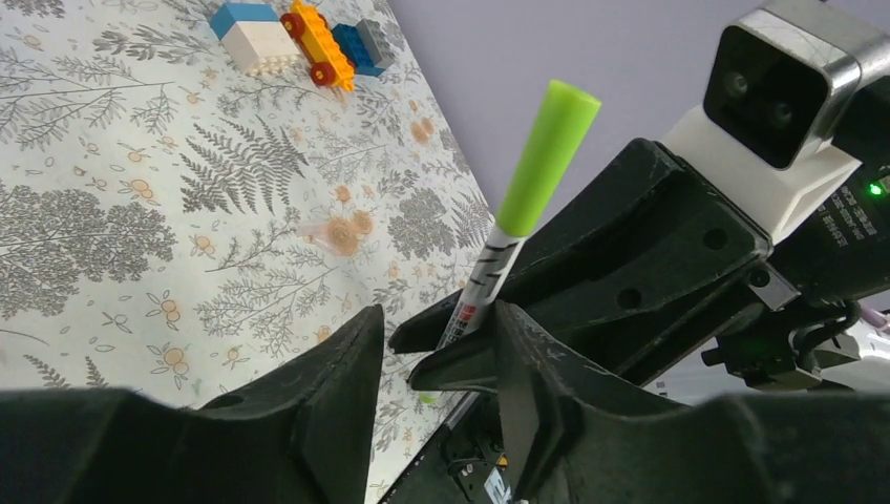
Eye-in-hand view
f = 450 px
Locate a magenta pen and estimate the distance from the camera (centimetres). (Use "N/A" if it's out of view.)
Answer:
N/A
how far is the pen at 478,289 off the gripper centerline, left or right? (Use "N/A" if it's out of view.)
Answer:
1.2 centimeters to the right, approximately.
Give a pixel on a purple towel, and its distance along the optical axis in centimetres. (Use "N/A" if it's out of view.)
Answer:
N/A
